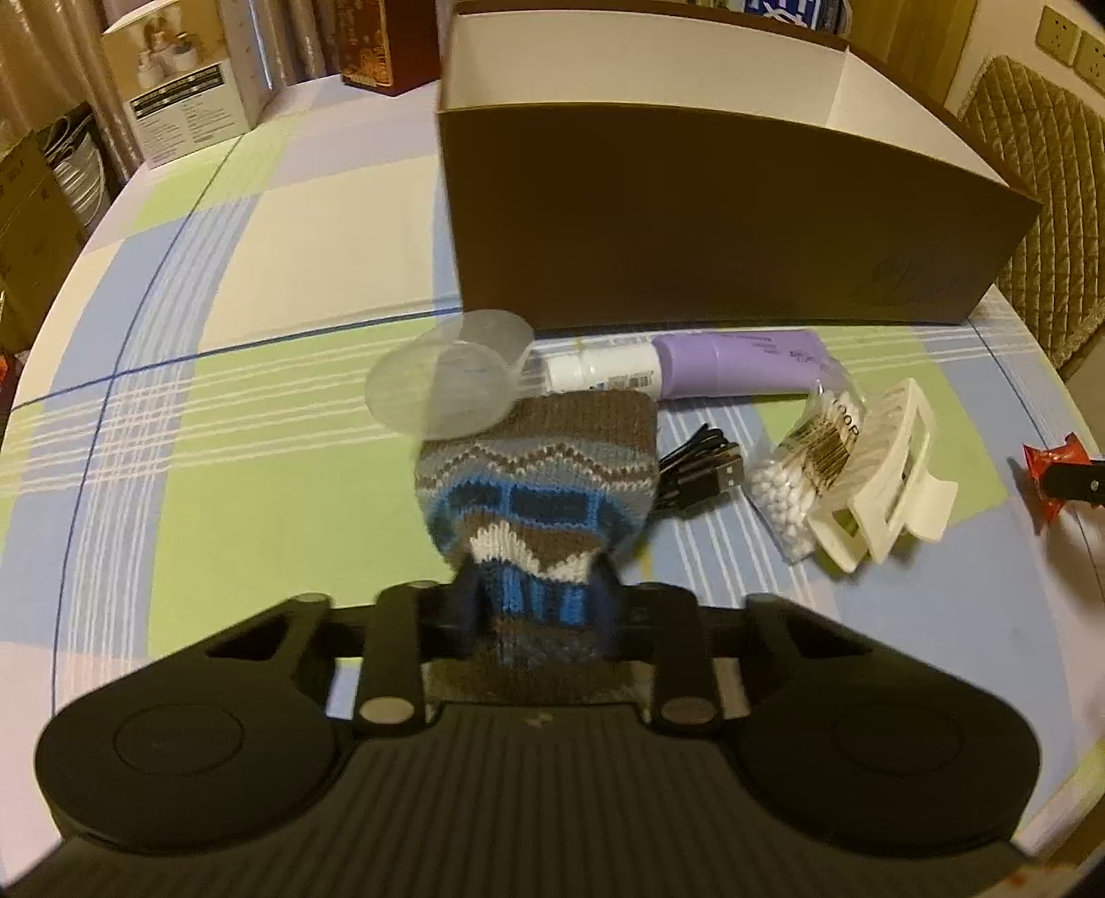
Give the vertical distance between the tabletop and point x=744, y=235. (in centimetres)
6.1 centimetres.
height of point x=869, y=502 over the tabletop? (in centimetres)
4.8 centimetres.
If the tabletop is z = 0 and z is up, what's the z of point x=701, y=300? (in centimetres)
1.9 centimetres.
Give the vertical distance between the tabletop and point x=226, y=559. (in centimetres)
0.0 centimetres.
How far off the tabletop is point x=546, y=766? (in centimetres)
12.7 centimetres.
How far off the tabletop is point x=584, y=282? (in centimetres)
3.3 centimetres.
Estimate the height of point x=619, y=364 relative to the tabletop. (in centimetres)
2.4 centimetres.
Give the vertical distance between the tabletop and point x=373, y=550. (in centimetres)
0.0 centimetres.
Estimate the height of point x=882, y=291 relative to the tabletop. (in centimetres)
2.9 centimetres.
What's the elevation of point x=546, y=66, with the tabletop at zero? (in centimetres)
5.6 centimetres.
